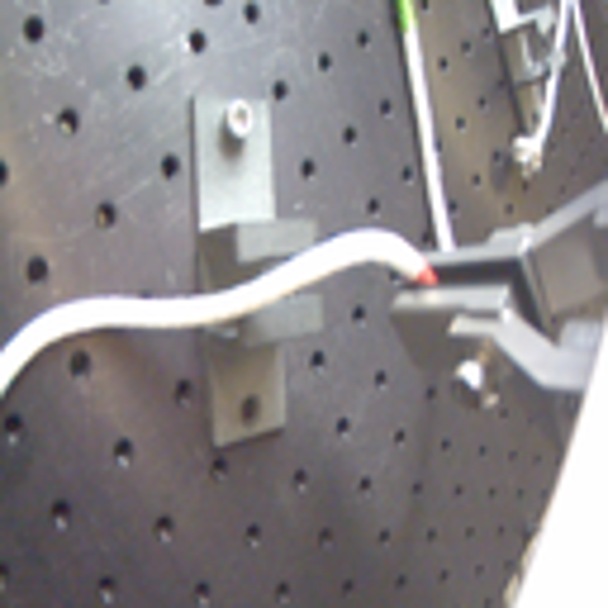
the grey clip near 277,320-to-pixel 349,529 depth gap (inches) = 2.2
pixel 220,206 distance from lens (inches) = 6.2
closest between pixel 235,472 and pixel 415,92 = pixel 235,472
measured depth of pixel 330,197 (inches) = 7.4
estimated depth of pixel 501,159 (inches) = 10.3
